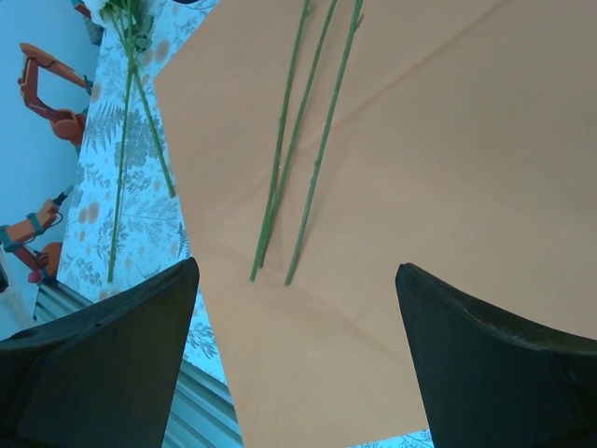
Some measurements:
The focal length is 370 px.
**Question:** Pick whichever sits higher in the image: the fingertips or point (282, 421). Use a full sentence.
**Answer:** The fingertips are higher in the image.

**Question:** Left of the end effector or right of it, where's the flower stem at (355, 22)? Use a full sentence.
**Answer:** The lateral correction needed for the flower stem at (355, 22) is to the right.

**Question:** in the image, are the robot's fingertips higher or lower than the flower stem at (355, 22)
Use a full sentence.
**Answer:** In the image, the robot's fingertips appear lower than the flower stem at (355, 22).

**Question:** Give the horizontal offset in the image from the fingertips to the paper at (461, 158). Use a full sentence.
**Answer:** The horizontal offset in the image from the tool tip to the paper at (461, 158) is 0.131 m right.

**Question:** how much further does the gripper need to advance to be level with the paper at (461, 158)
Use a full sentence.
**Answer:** Along the gripper's pointing direction, the paper at (461, 158) lies ahead of the fingertips by 0.150 m.

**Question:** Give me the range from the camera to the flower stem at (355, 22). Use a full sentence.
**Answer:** In this image, the depth of the flower stem at (355, 22) is roughly 0.370 m.

